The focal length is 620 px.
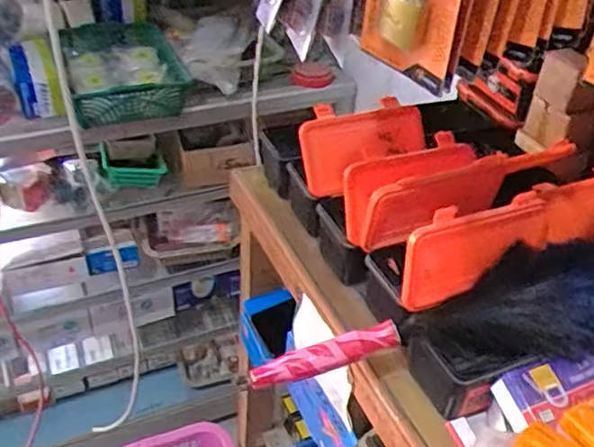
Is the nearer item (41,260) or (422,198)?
(422,198)

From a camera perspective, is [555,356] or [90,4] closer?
[555,356]

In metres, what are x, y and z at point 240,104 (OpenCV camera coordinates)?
(-0.109, -0.231, 1.202)

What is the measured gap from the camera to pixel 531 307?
0.491 meters

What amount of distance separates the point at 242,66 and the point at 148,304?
2.215ft

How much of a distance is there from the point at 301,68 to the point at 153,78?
1.008 feet

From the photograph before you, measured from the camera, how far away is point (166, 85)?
43.07 inches

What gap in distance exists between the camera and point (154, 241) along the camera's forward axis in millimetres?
1534

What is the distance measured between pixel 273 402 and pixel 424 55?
0.893 meters

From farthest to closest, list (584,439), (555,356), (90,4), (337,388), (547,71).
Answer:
(90,4)
(547,71)
(337,388)
(555,356)
(584,439)

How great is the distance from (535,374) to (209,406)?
4.386ft

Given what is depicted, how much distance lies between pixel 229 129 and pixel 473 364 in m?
0.959

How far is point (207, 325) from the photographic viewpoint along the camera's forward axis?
179.5cm

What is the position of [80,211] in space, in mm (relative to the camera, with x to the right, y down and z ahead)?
(-451, -25, 1291)

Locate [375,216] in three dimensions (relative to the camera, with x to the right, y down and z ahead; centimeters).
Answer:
(7.0, -0.6, 55.1)

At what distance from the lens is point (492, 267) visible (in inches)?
21.39

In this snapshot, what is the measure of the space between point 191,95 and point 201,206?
357 millimetres

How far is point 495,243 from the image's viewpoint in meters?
0.534

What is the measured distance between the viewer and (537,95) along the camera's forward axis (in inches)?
28.02

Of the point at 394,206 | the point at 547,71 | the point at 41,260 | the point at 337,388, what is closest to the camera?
the point at 394,206

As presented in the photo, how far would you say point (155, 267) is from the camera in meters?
1.476

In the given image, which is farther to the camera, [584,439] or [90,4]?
[90,4]

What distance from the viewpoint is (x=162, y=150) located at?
1.303m
